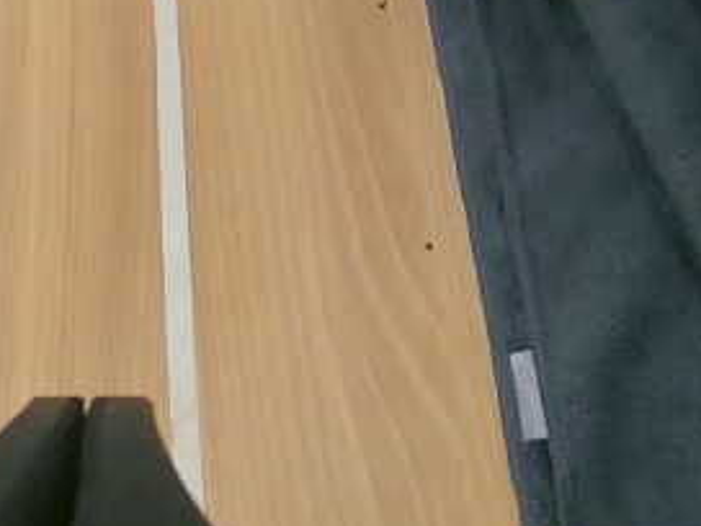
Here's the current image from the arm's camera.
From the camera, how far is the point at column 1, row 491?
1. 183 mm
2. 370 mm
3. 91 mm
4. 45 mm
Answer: 3
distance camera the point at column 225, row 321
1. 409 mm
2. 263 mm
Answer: 1
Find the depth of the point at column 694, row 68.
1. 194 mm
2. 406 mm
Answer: 2
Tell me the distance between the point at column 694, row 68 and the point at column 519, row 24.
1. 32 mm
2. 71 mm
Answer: 2
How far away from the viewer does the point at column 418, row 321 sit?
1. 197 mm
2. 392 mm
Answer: 2
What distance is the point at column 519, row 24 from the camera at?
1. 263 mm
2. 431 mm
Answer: 2
